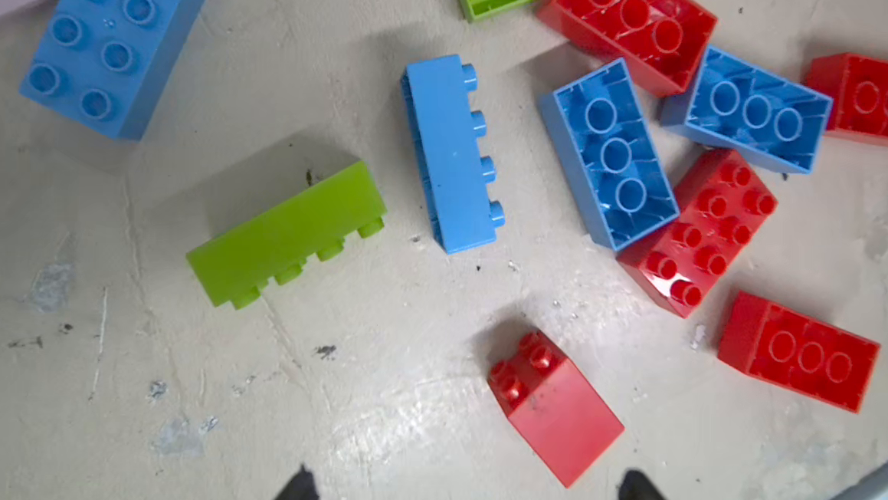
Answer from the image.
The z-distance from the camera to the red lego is 8 inches.
